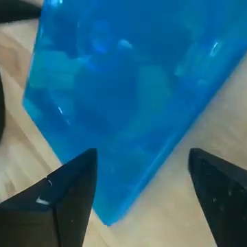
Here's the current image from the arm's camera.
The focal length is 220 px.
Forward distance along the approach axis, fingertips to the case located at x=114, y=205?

3.0 centimeters.

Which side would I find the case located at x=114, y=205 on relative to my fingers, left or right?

Left.

